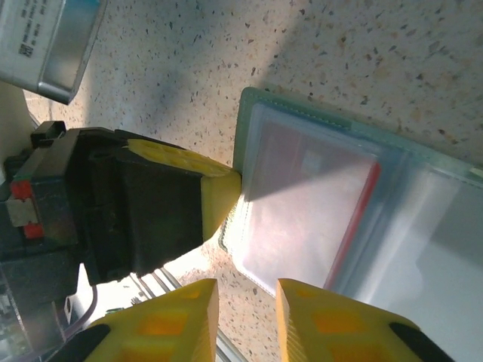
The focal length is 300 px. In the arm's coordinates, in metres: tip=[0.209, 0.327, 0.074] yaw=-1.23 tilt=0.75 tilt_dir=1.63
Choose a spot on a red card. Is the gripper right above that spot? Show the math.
Red card: pixel (355, 219)
Where the gripper would land: (324, 238)
Error right in the picture ≈ 0.013 m
Error up in the picture ≈ 0.012 m
Picture right, in the arm's axes = (cos(yaw), sin(yaw)) = (cos(-1.23), sin(-1.23)) = (0.334, -0.942)
Picture up, in the arm's axes = (-sin(yaw), cos(yaw)) = (0.942, 0.334)
Move = error right · picture right + error up · picture up = 0.013 · (0.334, -0.942) + 0.012 · (0.942, 0.334) = (0.016, -0.008) m
New position = tip + move = (0.209, 0.327) + (0.016, -0.008) = (0.225, 0.319) m
Length of the move = √(0.016² + (-0.008)²) = 0.018 m
Lined up (within 0.02 m)? 0.018 < 0.02, so yes
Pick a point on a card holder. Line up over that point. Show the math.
Card holder: pixel (298, 107)
Where the gripper would land: (324, 238)
Error right in the picture ≈ -0.023 m
Error up in the picture ≈ 0.056 m
Picture right, in the arm's axes = (cos(yaw), sin(yaw)) = (cos(-1.23), sin(-1.23)) = (0.334, -0.942)
Picture up, in the arm's axes = (-sin(yaw), cos(yaw)) = (0.942, 0.334)
Move = error right · picture right + error up · picture up = -0.023 · (0.334, -0.942) + 0.056 · (0.942, 0.334) = (0.045, 0.040) m
New position = tip + move = (0.209, 0.327) + (0.045, 0.040) = (0.254, 0.367) m
Length of the move = √(0.045² + 0.040²) = 0.060 m
Already lined up (within 0.02 m)? 0.060 ≥ 0.02, so no
